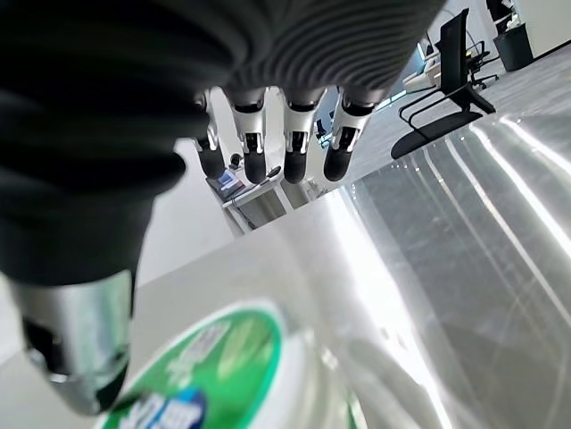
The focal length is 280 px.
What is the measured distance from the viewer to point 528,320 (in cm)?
15.4

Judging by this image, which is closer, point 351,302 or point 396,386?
point 396,386

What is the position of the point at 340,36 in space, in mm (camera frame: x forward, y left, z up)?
(61, -15, 41)

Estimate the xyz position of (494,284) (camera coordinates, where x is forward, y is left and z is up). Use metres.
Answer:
(0.182, -0.144, -0.036)

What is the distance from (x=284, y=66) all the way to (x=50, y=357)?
0.08 metres

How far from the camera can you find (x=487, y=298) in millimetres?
177

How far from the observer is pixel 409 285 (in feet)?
0.70

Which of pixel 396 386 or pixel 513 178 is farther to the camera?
pixel 513 178

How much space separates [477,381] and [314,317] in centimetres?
10.5

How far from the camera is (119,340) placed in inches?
2.53

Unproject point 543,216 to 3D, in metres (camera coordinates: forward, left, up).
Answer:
(0.201, -0.195, 0.008)

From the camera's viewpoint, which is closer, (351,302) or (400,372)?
(400,372)

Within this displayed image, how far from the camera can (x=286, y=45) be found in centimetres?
6.0

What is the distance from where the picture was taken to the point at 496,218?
227 mm

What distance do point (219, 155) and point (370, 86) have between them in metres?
0.11

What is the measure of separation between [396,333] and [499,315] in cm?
5.8

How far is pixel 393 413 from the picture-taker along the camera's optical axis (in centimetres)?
14.6

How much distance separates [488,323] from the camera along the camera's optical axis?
165 mm

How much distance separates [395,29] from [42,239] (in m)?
0.08

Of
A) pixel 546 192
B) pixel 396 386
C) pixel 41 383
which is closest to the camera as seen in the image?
pixel 396 386

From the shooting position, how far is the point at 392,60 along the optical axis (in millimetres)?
71

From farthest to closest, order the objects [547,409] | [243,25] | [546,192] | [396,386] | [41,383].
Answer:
[41,383] > [546,192] > [396,386] > [547,409] > [243,25]

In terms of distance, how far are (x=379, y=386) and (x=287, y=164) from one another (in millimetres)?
141
